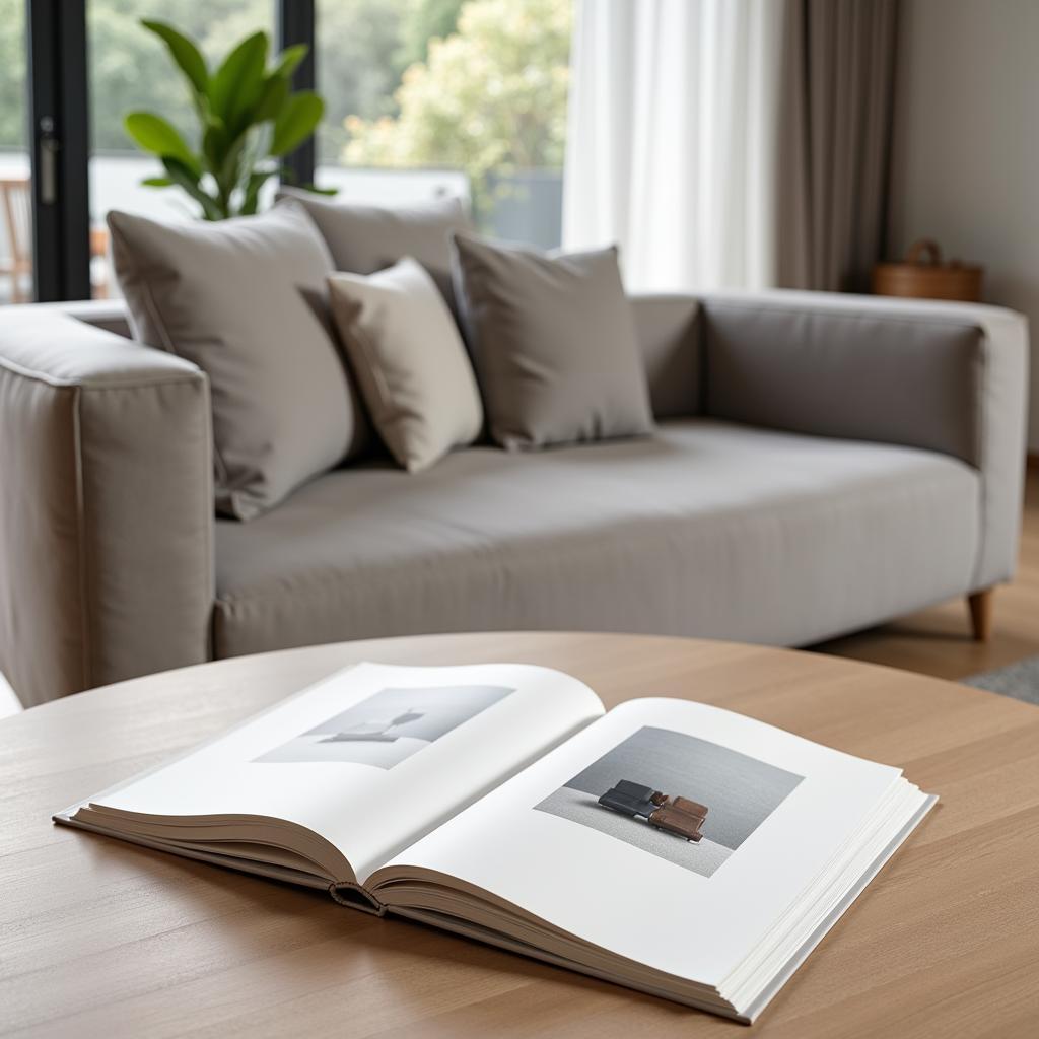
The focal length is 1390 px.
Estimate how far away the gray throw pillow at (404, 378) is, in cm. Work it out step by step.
Edge pixels: (349, 272), (425, 469)
Real span ≈ 35.5 cm
Apparent span = √((425 − 349)² + (469 − 272)²) = 211 px
Distance = focal length × real span / apparent span = 1390 × 35.5 / 211 = 233.9 cm
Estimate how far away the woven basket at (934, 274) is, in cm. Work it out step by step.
Edge pixels: (873, 268), (984, 277)
Real span ≈ 36.8 cm
Apparent span = √((984 − 873)² + (277 − 268)²) = 111 px
Distance = focal length × real span / apparent span = 1390 × 36.8 / 111 = 460.8 cm
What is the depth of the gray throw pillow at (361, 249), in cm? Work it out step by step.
Edge pixels: (277, 197), (469, 230)
Real span ≈ 36.7 cm
Apparent span = √((469 − 277)² + (230 − 197)²) = 195 px
Distance = focal length × real span / apparent span = 1390 × 36.7 / 195 = 261.6 cm
